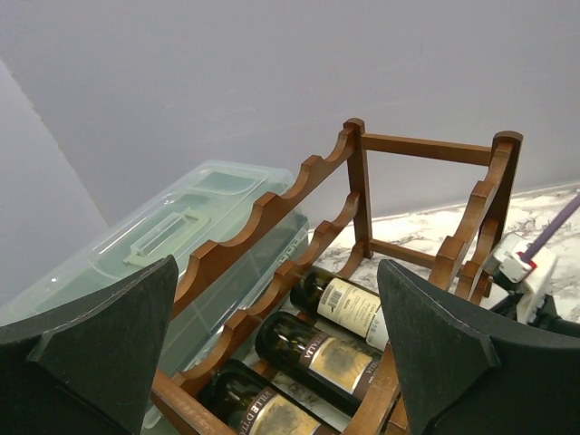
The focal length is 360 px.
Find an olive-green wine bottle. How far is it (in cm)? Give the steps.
Location: (323, 294)
Opposite edges: (335, 323), (355, 283)
Apparent span = sqrt((355 - 335)^2 + (323 - 283)^2) = 45 px
Actual span: about 6.2 cm
Distance = focal length * actual span / apparent span = 360 * 6.2 / 45 = 49.6 cm
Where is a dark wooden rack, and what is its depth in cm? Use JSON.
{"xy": [498, 162], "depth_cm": 39.6}
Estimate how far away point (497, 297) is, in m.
0.55
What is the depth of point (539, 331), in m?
0.08
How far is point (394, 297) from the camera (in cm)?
12.4
